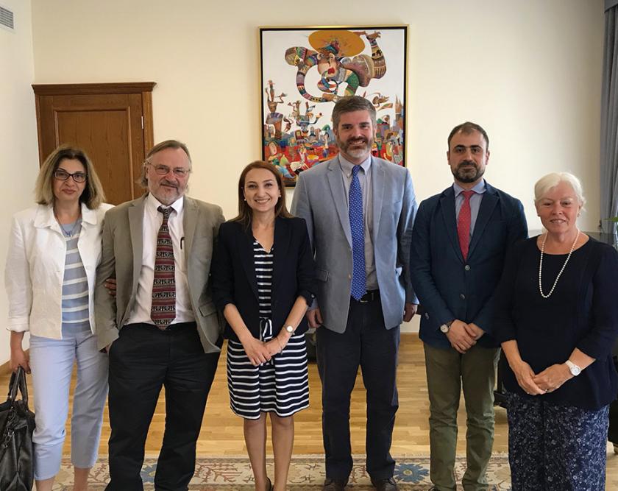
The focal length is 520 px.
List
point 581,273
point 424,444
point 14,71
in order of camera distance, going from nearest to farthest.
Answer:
1. point 581,273
2. point 424,444
3. point 14,71

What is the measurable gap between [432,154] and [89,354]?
348 cm

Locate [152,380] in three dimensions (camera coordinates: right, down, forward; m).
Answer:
(-0.63, 0.55, 2.09)

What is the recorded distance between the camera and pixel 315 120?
4.61 metres

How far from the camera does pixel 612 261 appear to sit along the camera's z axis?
176 cm

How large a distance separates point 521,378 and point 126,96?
4073mm

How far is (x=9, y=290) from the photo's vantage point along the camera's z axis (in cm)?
209

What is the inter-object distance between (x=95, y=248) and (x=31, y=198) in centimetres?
292

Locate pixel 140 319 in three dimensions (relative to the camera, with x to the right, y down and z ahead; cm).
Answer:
(-67, 30, 206)

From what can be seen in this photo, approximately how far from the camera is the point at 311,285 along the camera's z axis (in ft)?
7.15

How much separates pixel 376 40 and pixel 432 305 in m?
3.08

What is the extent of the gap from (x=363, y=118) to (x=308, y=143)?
2.42m

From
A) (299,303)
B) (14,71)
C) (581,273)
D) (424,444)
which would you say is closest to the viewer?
(581,273)

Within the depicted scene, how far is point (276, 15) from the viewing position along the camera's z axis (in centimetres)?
453

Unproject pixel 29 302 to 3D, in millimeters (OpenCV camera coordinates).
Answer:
(-1144, 232, 2111)

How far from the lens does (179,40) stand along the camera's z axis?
4.57 m

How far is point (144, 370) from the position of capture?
2.07 metres

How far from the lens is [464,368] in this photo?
224 centimetres

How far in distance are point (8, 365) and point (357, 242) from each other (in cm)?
336

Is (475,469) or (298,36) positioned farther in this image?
(298,36)

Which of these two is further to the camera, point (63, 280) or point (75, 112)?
point (75, 112)

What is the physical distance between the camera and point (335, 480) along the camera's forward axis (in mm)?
2443

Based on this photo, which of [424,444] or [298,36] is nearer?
[424,444]
